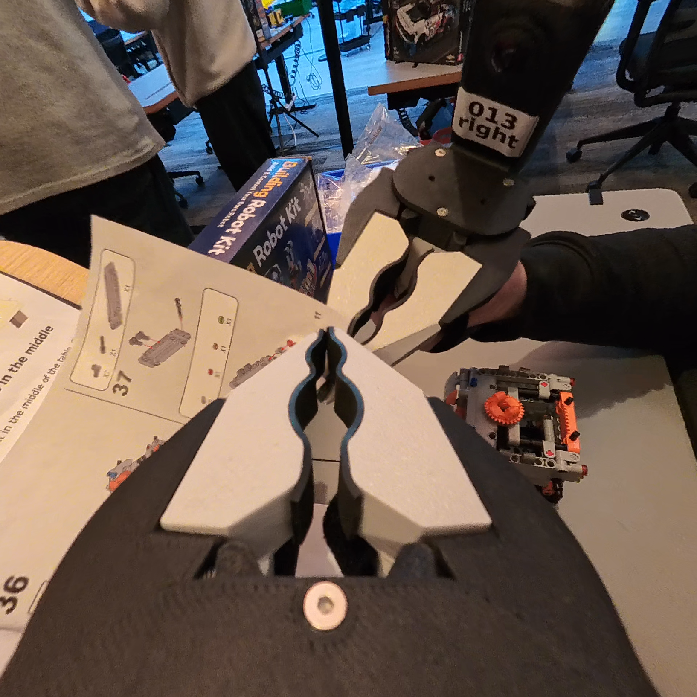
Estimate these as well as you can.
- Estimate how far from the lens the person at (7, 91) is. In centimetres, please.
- 54.5 cm.
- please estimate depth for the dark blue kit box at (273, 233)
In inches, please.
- 13.6 in.
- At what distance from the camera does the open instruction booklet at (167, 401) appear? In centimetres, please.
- 16.4 cm.
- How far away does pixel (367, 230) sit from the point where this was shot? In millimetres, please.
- 184 mm.
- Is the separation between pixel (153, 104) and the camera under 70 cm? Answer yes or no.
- No.
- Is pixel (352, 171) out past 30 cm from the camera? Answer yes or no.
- Yes.
